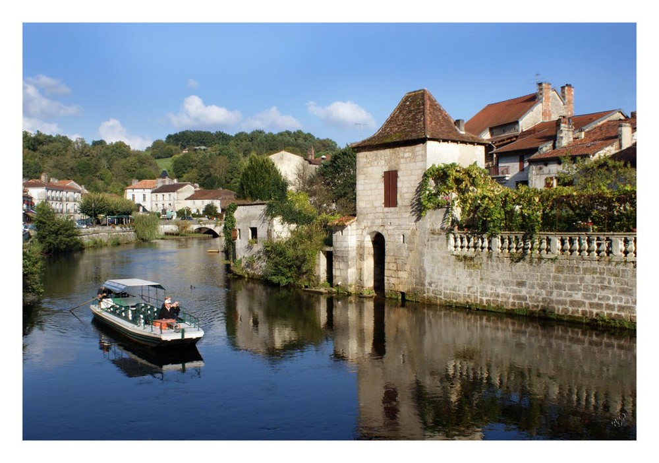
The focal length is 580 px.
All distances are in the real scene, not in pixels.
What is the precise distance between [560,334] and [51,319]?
58.7 feet

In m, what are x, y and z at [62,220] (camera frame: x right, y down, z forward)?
(-23.38, -0.95, 50.53)

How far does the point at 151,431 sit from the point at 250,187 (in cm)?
3412

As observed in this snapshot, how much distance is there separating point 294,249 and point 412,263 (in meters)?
6.87

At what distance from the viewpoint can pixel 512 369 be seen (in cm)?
1481

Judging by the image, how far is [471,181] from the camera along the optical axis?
72.7ft

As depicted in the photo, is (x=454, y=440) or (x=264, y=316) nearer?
(x=454, y=440)

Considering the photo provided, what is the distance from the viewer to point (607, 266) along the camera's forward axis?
17.6 m

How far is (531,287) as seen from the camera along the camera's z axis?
19578 mm

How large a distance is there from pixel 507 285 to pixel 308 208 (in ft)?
41.2

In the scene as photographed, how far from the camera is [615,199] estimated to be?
18781 mm

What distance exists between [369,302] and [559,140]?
19.2 meters

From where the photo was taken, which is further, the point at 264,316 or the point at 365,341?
the point at 264,316

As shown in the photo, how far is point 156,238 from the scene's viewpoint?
67.9 meters

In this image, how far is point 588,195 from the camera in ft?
64.1

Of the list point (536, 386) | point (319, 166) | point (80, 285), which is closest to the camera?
point (536, 386)

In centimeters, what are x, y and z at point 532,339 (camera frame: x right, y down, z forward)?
(604, 320, 1717)

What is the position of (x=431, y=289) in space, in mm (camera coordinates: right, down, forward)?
(3996, 2263, 22672)

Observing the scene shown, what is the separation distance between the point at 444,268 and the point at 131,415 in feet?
43.8

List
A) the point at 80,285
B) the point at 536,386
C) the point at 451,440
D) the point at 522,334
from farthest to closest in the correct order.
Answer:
1. the point at 80,285
2. the point at 522,334
3. the point at 536,386
4. the point at 451,440

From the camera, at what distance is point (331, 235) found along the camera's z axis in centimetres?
2873

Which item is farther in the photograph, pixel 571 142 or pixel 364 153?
pixel 571 142

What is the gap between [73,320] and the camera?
70.9ft
